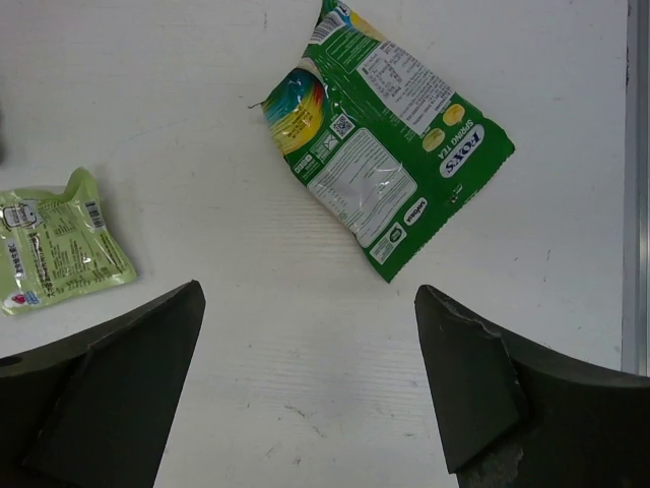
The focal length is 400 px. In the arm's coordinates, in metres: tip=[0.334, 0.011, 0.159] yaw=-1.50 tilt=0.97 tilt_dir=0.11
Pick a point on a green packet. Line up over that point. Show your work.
Green packet: pixel (391, 149)
Where the gripper would land: (326, 289)
Error right in the image ≈ 0.044 m
Error up in the image ≈ 0.091 m
Image right, in the arm's axes = (cos(yaw), sin(yaw)) = (cos(-1.50), sin(-1.50)) = (0.071, -0.997)
Image up, in the arm's axes = (-sin(yaw), cos(yaw)) = (0.997, 0.071)
Move = error right × image right + error up × image up = 0.044 × (0.071, -0.997) + 0.091 × (0.997, 0.071) = (0.094, -0.037) m
Goal = tip + move = (0.334, 0.011) + (0.094, -0.037) = (0.428, -0.026) m
Length of the move = √(0.094² + (-0.037)²) = 0.101 m
Lined up before moving (within 0.02 m)? 0.101 ≥ 0.02, so no
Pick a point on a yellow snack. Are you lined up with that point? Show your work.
Yellow snack: pixel (434, 137)
Where the gripper would land: (326, 289)
Error right in the image ≈ 0.072 m
Error up in the image ≈ 0.102 m
Image right, in the arm's axes = (cos(yaw), sin(yaw)) = (cos(-1.50), sin(-1.50)) = (0.071, -0.997)
Image up, in the arm's axes = (-sin(yaw), cos(yaw)) = (0.997, 0.071)
Move = error right × image right + error up × image up = 0.072 × (0.071, -0.997) + 0.102 × (0.997, 0.071) = (0.107, -0.065) m
Goal = tip + move = (0.334, 0.011) + (0.107, -0.065) = (0.441, -0.054) m
Length of the move = √(0.107² + (-0.065)²) = 0.125 m
Lined up (within 0.02 m)? 0.125 ≥ 0.02, so no
